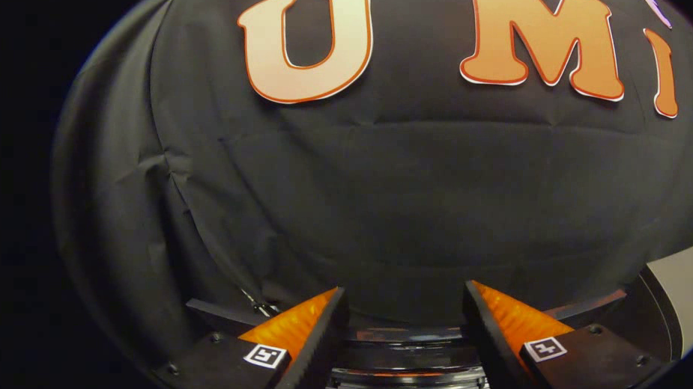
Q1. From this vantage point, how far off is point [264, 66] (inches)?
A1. The distance from the camera to point [264, 66] is 17.5 in.

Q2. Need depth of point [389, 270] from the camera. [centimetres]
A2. The camera is separated from point [389, 270] by 62.8 cm.

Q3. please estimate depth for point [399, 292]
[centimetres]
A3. Point [399, 292] appears at a camera distance of 66.9 cm.

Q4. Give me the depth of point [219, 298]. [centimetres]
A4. From where the picture was taken, point [219, 298] is about 71.1 cm away.

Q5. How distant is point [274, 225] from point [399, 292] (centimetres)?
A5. A straight line from point [399, 292] to point [274, 225] would be 43.0 cm long.

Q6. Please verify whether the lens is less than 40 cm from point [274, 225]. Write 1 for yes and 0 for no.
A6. 0

